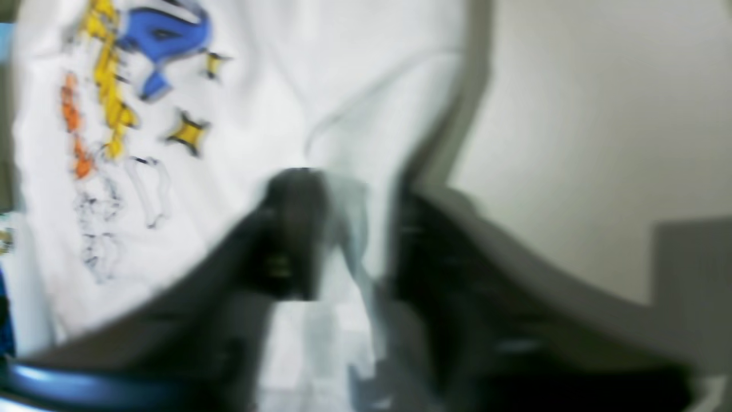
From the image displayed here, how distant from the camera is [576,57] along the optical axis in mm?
74

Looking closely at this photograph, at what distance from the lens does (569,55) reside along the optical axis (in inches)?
2.92
